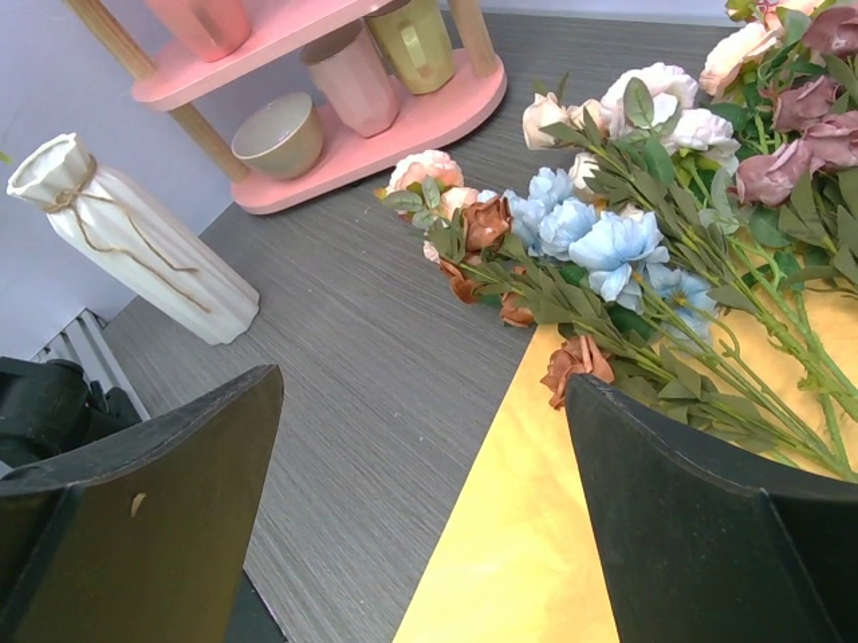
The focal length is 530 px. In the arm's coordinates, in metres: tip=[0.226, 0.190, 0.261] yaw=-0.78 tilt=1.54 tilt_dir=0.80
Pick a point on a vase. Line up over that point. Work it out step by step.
Vase: pixel (97, 208)
Spot straight below the gripper: (576, 570)
Error right in the image ≈ -0.320 m
Error up in the image ≈ 0.265 m
Image right, in the arm's axes = (cos(yaw), sin(yaw)) = (cos(-0.78), sin(-0.78)) = (0.711, -0.703)
Image up, in the arm's axes = (-sin(yaw), cos(yaw)) = (0.703, 0.711)
Move = error right * image right + error up * image up = -0.320 * (0.711, -0.703) + 0.265 * (0.703, 0.711) = (-0.041, 0.413) m
Goal = tip + move = (0.226, 0.190) + (-0.041, 0.413) = (0.185, 0.603) m
Distance to move = sqrt((-0.041)^2 + 0.413^2) = 0.415 m
Already lined up (within 0.02 m)? 0.415 >= 0.02, so no
